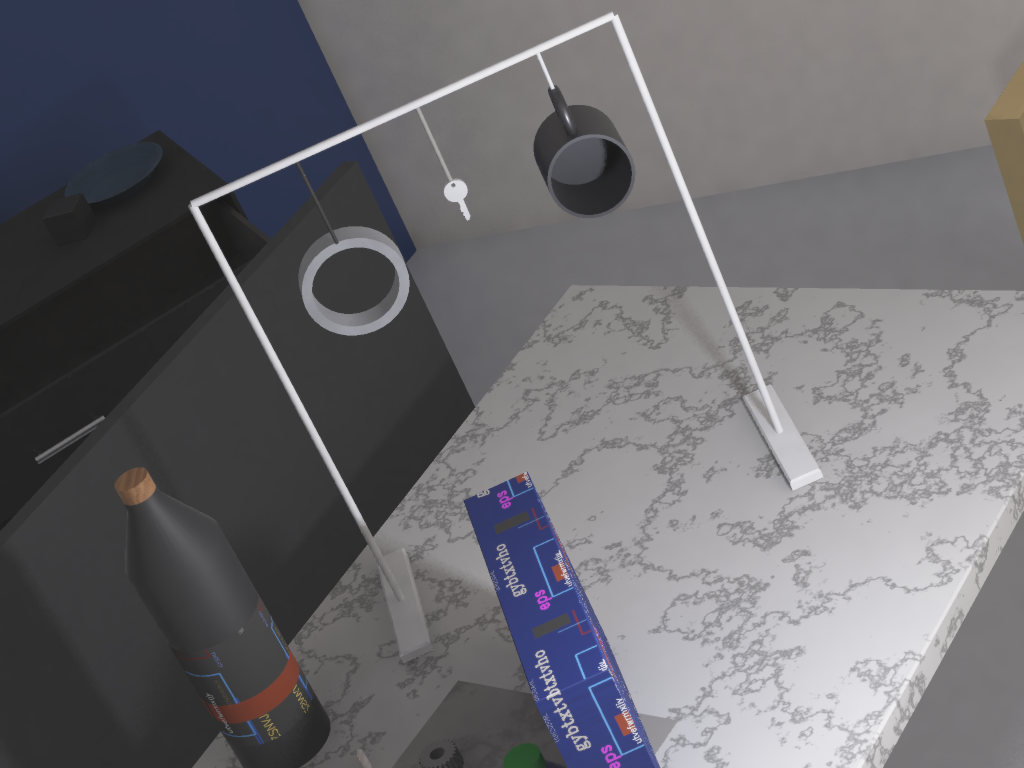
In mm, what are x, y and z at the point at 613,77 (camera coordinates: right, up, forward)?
(184, 555, 4350)

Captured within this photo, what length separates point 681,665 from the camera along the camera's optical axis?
2030mm

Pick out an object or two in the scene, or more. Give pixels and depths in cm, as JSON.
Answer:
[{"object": "box", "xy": [557, 632], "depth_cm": 180.7}, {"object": "mug", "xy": [583, 159], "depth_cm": 208.9}]

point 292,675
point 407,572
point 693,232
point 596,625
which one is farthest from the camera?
point 693,232

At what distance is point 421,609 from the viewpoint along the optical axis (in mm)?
2218

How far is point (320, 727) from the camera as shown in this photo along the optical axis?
2122mm

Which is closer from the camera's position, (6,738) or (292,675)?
(292,675)

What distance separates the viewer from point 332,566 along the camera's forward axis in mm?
2660

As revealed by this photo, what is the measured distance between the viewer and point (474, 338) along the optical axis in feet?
14.306

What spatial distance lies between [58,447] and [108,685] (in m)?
0.872

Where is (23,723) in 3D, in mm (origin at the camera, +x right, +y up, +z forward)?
(-470, -327, 2314)

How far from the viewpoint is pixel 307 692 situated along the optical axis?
2111 mm

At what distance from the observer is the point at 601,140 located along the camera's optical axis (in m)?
2.084

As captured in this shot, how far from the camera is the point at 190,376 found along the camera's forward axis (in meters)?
2.476

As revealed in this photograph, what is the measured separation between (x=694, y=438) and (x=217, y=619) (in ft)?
1.704

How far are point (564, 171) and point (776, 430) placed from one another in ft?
1.079

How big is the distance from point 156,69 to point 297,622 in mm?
1759
